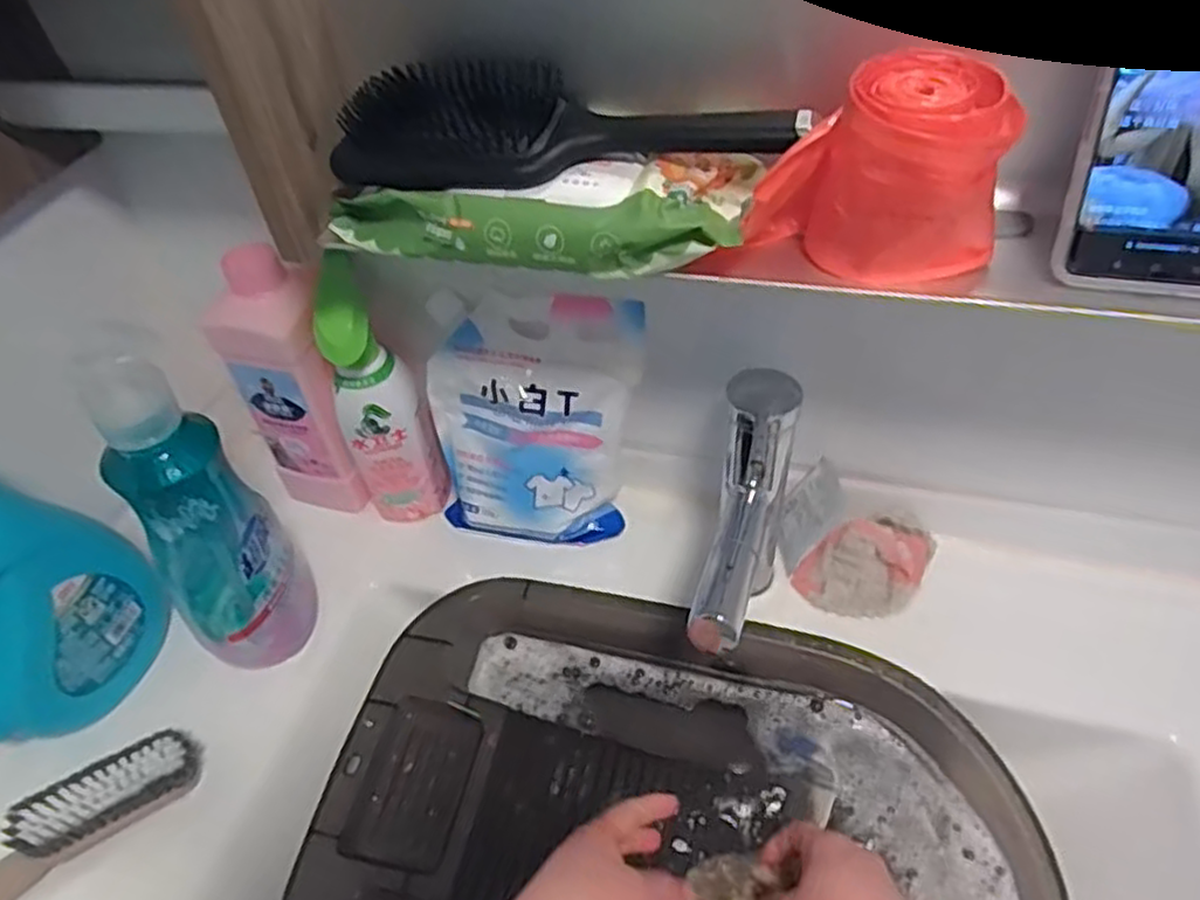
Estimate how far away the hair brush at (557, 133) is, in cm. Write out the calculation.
Opposite edges: (339, 124), (815, 124)
True size across the line of sight ≈ 24.7 cm
Size in the image = 815 - 339 = 476 px
Focal length ≈ 780 px
Distance from the camera = focal length · true size / size in the image = 780 · 24.7 / 476 = 40.5 cm
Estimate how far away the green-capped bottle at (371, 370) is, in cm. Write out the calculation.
Opposite edges: (324, 253), (425, 519)
True size across the line of sight ≈ 22.8 cm
Size in the image = √((425 - 324)² + (519 - 253)²) = 285 px
Distance from the camera = focal length · true size / size in the image = 780 · 22.8 / 285 = 62.4 cm
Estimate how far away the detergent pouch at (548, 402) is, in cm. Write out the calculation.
Opposite edges: (541, 294), (541, 541)
True size across the line of sight ≈ 19.4 cm
Size in the image = 541 - 294 = 247 px
Distance from the camera = focal length · true size / size in the image = 780 · 19.4 / 247 = 61.3 cm
